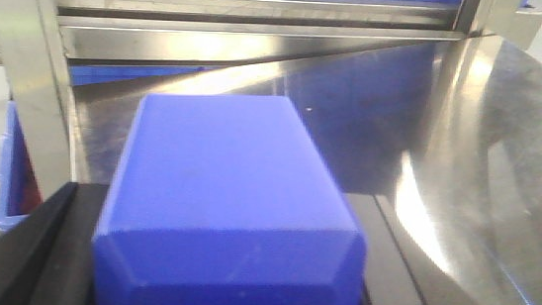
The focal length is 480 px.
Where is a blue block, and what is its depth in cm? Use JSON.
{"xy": [230, 249], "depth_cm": 7.4}
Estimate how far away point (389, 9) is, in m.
0.68
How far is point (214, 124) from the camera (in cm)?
11.4
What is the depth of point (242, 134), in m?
0.11
